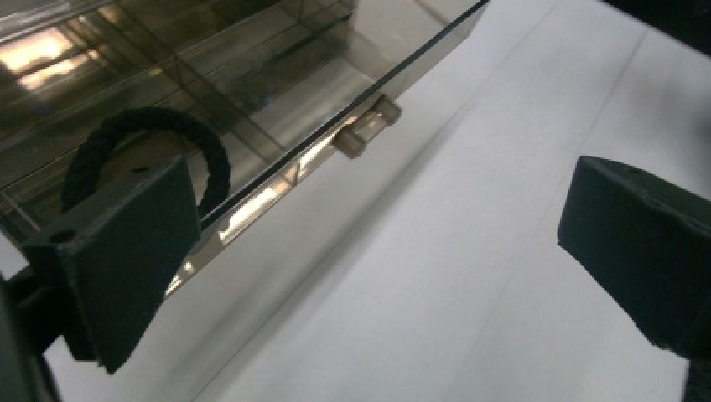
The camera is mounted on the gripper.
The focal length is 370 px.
Guess how far point [373, 171] is from the lens. Round it.
24 cm
From the camera's point of view, is point [383, 329] or point [616, 255] farther away?
Point [383, 329]
Can you tell if point [679, 243] is closer to the camera than point [332, 345]? True or false?
True
What's the range from the camera to point [572, 340]? Round it.
20 cm
What's the camera depth reading for point [599, 314]? Round it.
22 cm
